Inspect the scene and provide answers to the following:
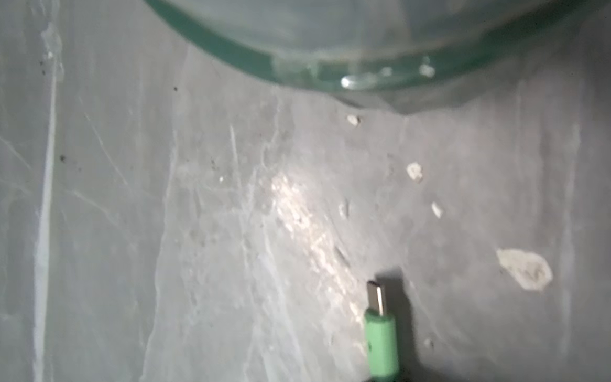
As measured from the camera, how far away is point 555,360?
2.57 inches

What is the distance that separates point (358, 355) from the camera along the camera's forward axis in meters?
0.085

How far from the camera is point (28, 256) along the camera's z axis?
13.3 centimetres

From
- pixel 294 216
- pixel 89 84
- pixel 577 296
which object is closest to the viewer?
pixel 577 296

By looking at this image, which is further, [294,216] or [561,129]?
[294,216]

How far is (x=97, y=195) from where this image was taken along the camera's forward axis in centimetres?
11.9

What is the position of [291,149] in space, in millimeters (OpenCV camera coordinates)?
(-3, -10, 91)

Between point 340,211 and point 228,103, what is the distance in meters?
0.040

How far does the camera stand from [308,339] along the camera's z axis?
91mm

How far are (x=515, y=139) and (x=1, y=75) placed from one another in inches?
6.01

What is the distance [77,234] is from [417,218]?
104mm

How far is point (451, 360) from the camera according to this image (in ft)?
0.244

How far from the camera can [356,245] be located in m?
0.084

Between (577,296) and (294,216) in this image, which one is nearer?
(577,296)

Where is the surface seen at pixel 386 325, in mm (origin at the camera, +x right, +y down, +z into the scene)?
(19, 29, 78)

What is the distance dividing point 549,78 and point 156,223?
0.106 metres

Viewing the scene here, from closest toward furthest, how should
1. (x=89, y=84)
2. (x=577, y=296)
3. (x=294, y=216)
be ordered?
(x=577, y=296), (x=294, y=216), (x=89, y=84)

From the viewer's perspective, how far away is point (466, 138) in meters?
0.072

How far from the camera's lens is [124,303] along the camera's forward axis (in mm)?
117

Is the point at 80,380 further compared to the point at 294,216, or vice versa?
the point at 80,380

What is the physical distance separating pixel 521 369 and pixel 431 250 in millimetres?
31

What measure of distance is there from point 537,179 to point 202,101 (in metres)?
0.085

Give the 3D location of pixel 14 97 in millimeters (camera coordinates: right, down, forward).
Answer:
(-87, -26, 130)
